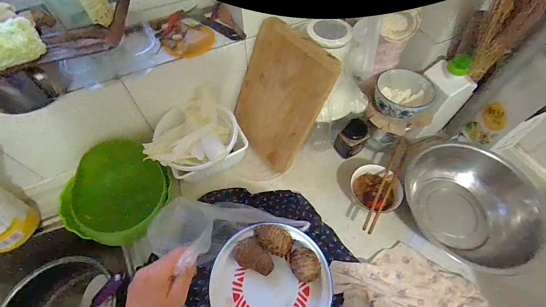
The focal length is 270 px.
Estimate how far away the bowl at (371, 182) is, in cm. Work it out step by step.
Edges: (351, 188), (403, 188)
Actual span ~ 11.4 cm
Span in the image = 403 - 351 = 52 px
Depth = focal length * actual span / span in the image = 270 * 11.4 / 52 = 59.2 cm
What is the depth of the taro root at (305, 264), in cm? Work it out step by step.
Edges: (305, 247), (305, 283)
Actual span ~ 5.0 cm
Span in the image = 283 - 247 = 36 px
Depth = focal length * actual span / span in the image = 270 * 5.0 / 36 = 37.5 cm
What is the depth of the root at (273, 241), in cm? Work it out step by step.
Edges: (253, 231), (292, 245)
Actual span ~ 6.0 cm
Span in the image = sqrt((292 - 253)**2 + (245 - 231)**2) = 41 px
Depth = focal length * actual span / span in the image = 270 * 6.0 / 41 = 39.5 cm
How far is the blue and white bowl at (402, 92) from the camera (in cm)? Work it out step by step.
Edges: (373, 93), (436, 93)
Actual span ~ 13.4 cm
Span in the image = 436 - 373 = 63 px
Depth = focal length * actual span / span in the image = 270 * 13.4 / 63 = 57.4 cm
